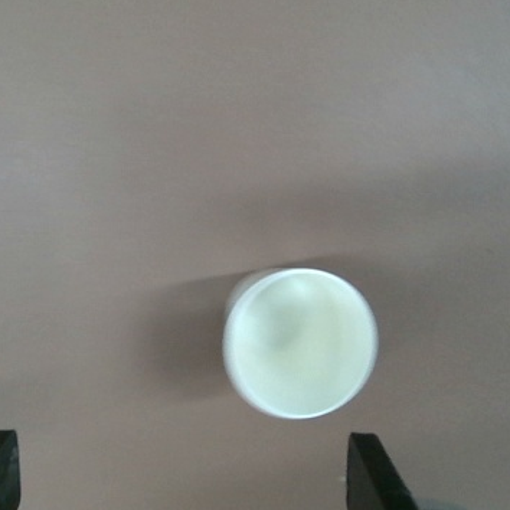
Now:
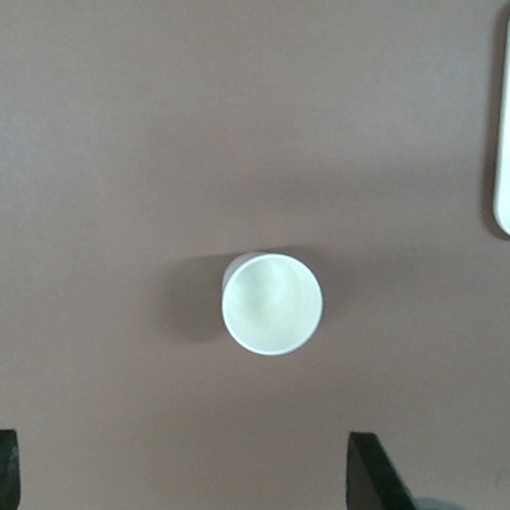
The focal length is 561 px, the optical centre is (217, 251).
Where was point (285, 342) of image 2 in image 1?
[323, 398]
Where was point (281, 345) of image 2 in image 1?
[318, 403]
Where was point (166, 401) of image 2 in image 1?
[161, 482]
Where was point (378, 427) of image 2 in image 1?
[455, 498]
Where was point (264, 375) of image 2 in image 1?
[294, 437]
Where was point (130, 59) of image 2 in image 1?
[79, 14]
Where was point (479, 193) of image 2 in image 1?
out of view
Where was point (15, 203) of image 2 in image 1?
out of view
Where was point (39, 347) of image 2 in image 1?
out of view
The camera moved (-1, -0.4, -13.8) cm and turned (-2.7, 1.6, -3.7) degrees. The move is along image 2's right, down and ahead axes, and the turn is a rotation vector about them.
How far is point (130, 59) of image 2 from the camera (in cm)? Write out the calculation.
In image 1: (79, 14)
Lens distortion: small
Corrected for the turn = (79, 14) rotated by (2.7, -1.6, 3.7) degrees = (76, -29)
Disparity in y = -29 - 59 = -88 px
Pixels from centre = -29 - 251 = -280 px
Depth = (focal length · move down - pixels from centre · move ahead) / disparity = (561 · (-0.4) - (-280) · (-13.8)) / (-88) = (-224.4 - 3864) / (-88) = -4088.4 / (-88) = 46.5 cm
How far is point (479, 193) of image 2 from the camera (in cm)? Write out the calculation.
In image 1: out of view, so can't triangulate
Estimated depth ≈ 51.4 cm
